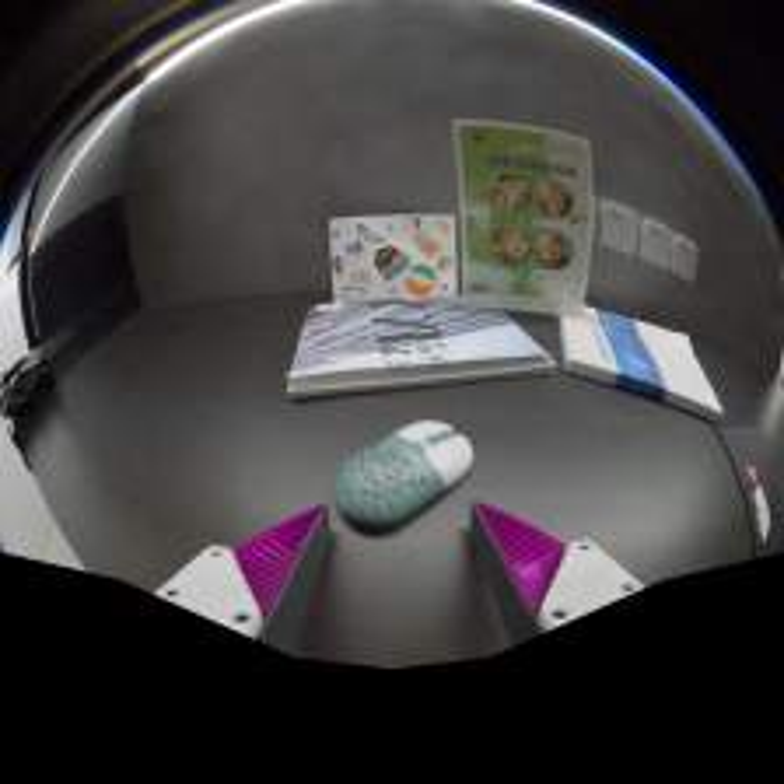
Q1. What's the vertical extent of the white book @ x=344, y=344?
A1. Approximately 23 mm.

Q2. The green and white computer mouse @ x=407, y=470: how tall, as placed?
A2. Approximately 28 mm.

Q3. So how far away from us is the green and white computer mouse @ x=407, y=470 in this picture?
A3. Approximately 199 mm.

